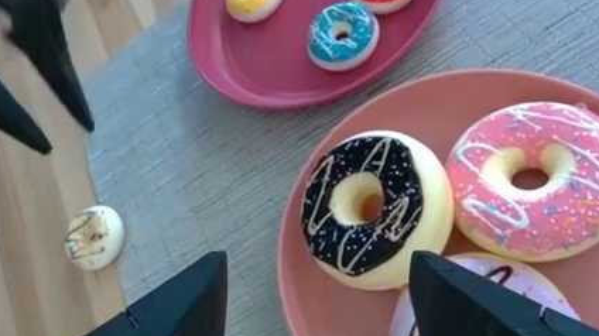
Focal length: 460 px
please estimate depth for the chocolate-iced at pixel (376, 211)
9.2 inches
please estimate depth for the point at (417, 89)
10.4 inches
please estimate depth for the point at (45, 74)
9.8 inches
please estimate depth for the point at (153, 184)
13.8 inches
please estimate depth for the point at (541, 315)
2.8 inches
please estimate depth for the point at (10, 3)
8.9 inches
